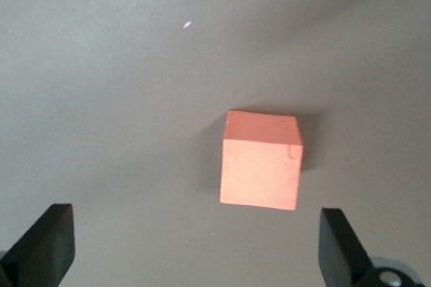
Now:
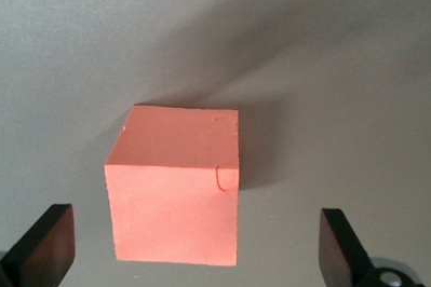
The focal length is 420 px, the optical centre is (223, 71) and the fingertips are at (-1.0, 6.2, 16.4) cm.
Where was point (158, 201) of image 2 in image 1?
[252, 163]
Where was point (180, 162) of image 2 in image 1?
[267, 140]
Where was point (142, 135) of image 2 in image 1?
[240, 126]
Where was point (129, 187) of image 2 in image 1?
[235, 153]
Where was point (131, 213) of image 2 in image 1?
[234, 170]
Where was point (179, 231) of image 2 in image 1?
[262, 184]
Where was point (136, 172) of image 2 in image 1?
[241, 144]
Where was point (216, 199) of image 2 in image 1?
[287, 163]
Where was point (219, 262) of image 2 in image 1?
[284, 207]
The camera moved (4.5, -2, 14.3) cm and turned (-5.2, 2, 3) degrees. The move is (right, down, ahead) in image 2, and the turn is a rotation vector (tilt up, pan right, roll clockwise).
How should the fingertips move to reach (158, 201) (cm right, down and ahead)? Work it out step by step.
In image 1: (252, 163)
Lens distortion: small
Without the rotation = (252, 163) rotated by (5.2, -2, -3) degrees = (241, 122)
Parallax in x = 241 - 158 = 83 px
Pixels from centre = 241 - 223 = 18 px
Depth = (focal length * move right - pixels from centre * move ahead) / parallax = (420 * 4.5 - 18 * 14.3) / 83 = (1890 - 257.4) / 83 = 1632.6 / 83 = 19.7 cm
Right of the camera = (x - centre x) * depth / focal length = (158 - 223) * 19.7 / 420 = -3.0 cm
Down from the camera = (y - centre y) * depth / focal length = (201 - 71) * 19.7 / 420 = 6.1 cm
Offset = (right, down, depth) - fingertips = (-3.0, 6.1, 19.7) - (-1.0, 6.2, 16.4) = (-2.0, -0.1, 3.3) cm
Between the fingers? no
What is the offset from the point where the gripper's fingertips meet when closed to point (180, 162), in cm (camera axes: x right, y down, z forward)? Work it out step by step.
In image 1: (267, 140)
Lens distortion: small
Without the rotation = (267, 140) rotated by (5.2, -2, -3) degrees = (254, 99)
Parallax in x = 254 - 180 = 74 px
Pixels from centre = 254 - 223 = 31 px
Depth = (focal length * move right - pixels from centre * move ahead) / parallax = (420 * 4.5 - 31 * 14.3) / 74 = (1890 - 443.3) / 74 = 1446.7 / 74 = 19.6 cm
Right of the camera = (x - centre x) * depth / focal length = (180 - 223) * 19.6 / 420 = -2.0 cm
Down from the camera = (y - centre y) * depth / focal length = (162 - 71) * 19.6 / 420 = 4.2 cm
Offset = (right, down, depth) - fingertips = (-2.0, 4.2, 19.6) - (-1.0, 6.2, 16.4) = (-1.0, -2.0, 3.2) cm
Between the fingers? no
